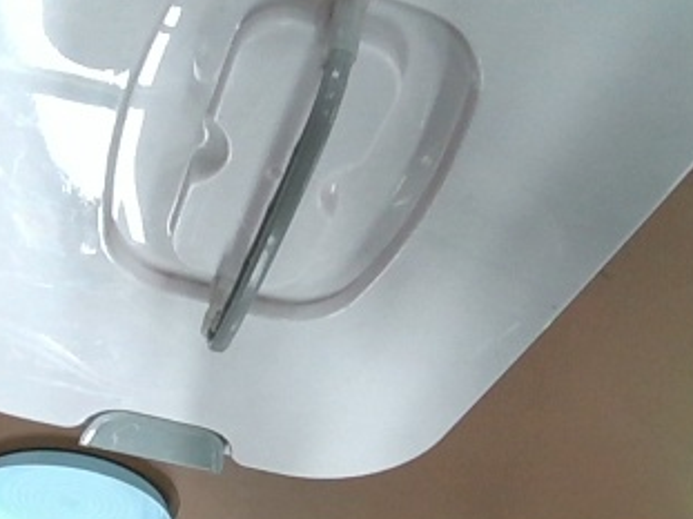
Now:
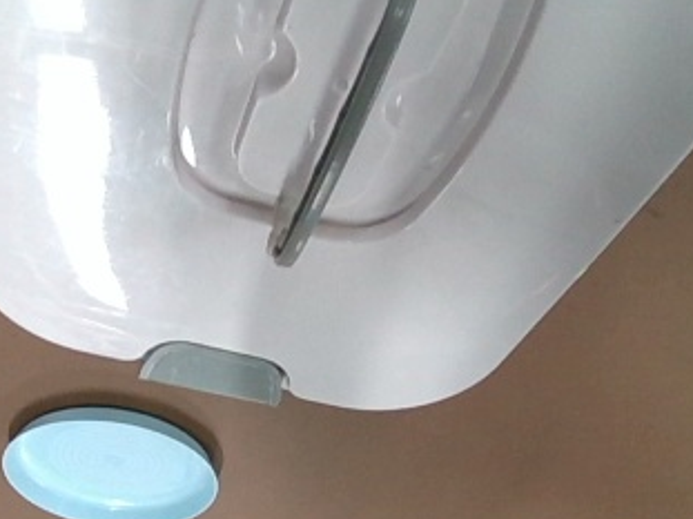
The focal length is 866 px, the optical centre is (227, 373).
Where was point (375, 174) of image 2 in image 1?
[312, 256]
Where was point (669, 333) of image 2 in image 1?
[622, 388]
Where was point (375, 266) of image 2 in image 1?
[315, 342]
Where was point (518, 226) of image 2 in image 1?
[457, 307]
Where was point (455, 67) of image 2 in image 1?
[390, 158]
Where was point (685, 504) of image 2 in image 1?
out of view
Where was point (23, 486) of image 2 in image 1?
out of view
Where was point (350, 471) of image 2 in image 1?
[307, 516]
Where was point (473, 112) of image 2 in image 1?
[409, 200]
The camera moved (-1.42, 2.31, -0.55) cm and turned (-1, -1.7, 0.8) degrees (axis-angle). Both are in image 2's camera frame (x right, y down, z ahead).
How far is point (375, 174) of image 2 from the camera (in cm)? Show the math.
Same point in image 1: (312, 256)
Lens distortion: small
With the camera's turn undone = (312, 256) rotated by (1, 1.7, -0.8) degrees = (337, 239)
Parallax in y = 239 − 174 = 65 px
Pixels from centre = 239 − 373 = -134 px
Depth = (focal length × move down − pixels from centre × move ahead) / parallax = (866 × 2.31 − (-134) × (-0.55)) / 65 = (2000.46 − 73.7) / 65 = 1926.76 / 65 = 29.6 cm
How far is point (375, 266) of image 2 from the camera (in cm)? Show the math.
Same point in image 1: (315, 342)
Lens distortion: small
With the camera's turn undone = (315, 342) rotated by (1, 1.7, -0.8) degrees = (341, 325)
Parallax in y = 325 − 266 = 59 px
Pixels from centre = 325 − 373 = -48 px
Depth = (focal length × move down − pixels from centre × move ahead) / parallax = (866 × 2.31 − (-48) × (-0.55)) / 59 = (2000.46 − 26.4) / 59 = 1974.06 / 59 = 33.5 cm
